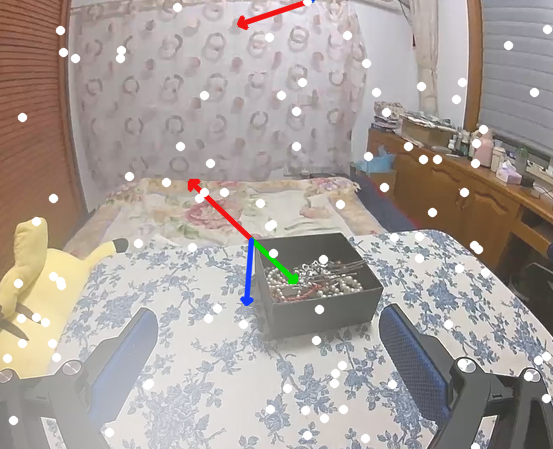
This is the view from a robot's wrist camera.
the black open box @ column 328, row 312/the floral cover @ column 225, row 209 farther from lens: The floral cover
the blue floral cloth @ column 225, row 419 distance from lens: 20 centimeters
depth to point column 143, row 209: 113 centimeters
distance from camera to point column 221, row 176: 217 centimeters
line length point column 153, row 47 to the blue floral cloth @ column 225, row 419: 219 centimeters
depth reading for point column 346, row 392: 23 centimeters
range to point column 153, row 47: 157 centimeters
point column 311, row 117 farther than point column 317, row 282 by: 174 centimeters
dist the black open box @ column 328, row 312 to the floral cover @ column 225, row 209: 99 centimeters
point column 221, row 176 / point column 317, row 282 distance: 194 centimeters
